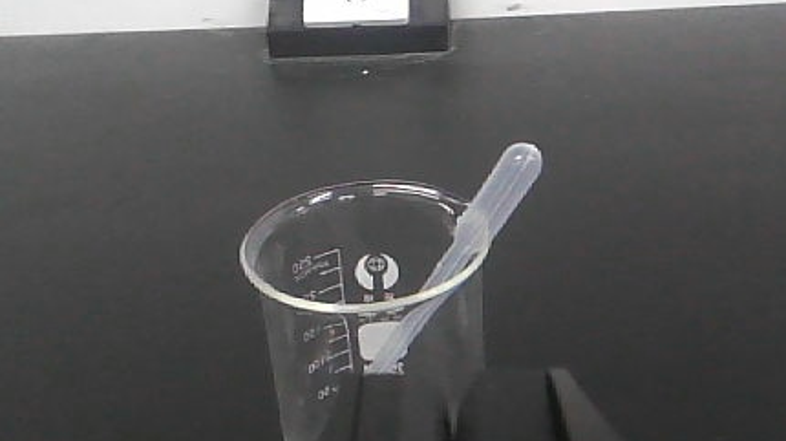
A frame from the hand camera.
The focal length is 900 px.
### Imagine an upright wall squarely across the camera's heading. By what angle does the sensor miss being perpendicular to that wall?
61 degrees.

